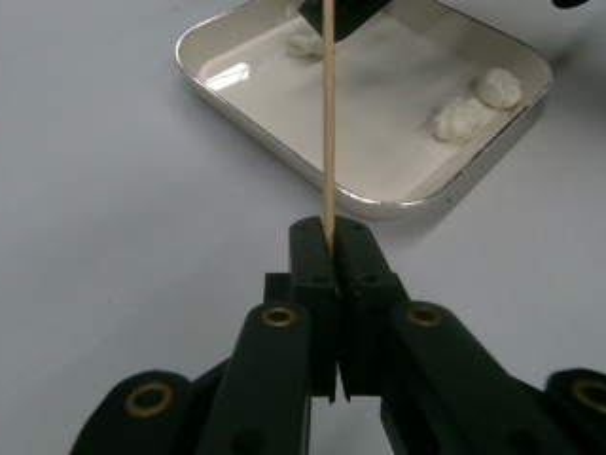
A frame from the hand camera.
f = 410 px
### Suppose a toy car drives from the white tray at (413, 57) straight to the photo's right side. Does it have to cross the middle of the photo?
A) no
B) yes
A

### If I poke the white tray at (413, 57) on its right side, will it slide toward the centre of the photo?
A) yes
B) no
A

